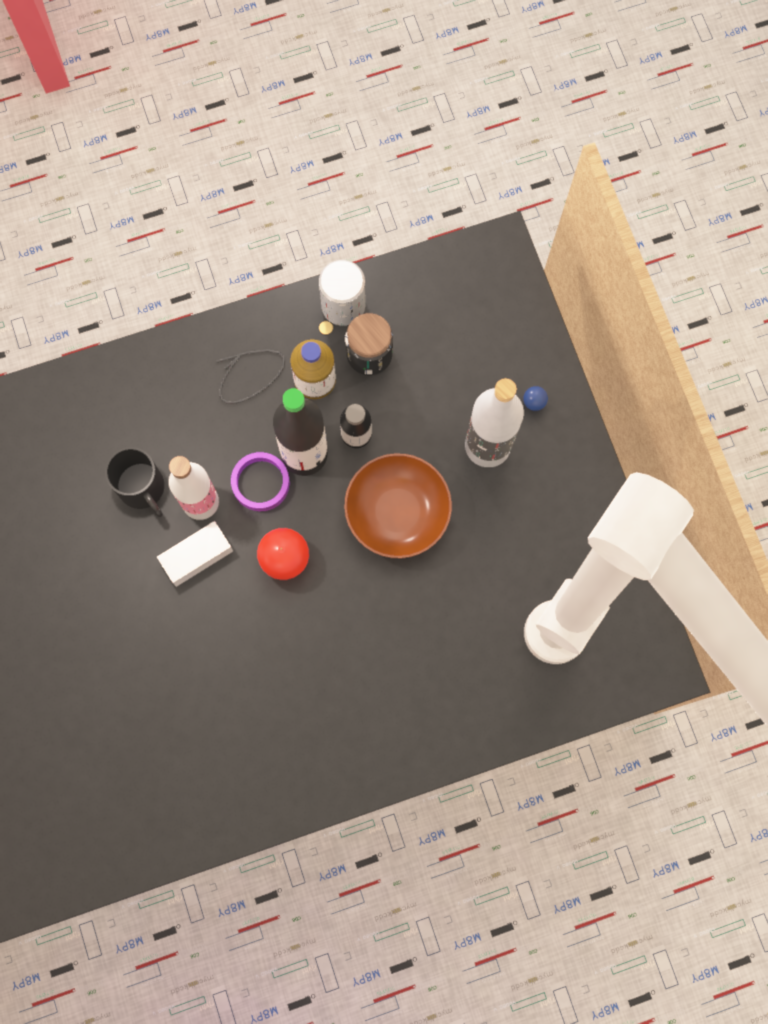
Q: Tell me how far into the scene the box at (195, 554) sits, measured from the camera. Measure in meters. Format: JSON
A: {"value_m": 2.08}
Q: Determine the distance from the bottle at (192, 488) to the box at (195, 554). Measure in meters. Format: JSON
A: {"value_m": 0.15}
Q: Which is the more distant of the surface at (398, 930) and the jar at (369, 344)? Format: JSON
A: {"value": "surface at (398, 930)"}
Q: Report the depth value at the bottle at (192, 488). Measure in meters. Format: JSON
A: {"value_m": 1.97}
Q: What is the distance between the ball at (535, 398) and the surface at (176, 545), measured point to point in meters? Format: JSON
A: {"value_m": 0.63}
